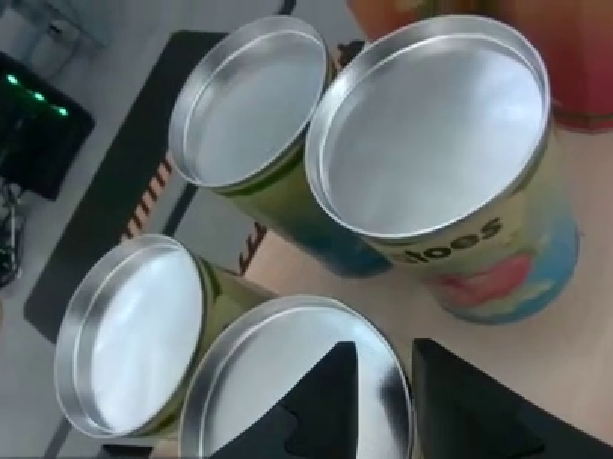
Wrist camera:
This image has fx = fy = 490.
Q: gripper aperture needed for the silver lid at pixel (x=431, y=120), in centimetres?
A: approx. 6.6 cm
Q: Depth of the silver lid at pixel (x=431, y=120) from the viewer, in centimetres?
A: approx. 13.1 cm
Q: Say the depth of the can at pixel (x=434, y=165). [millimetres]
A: approx. 125 mm
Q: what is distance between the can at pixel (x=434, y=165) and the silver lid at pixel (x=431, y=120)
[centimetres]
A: approx. 1.4 cm
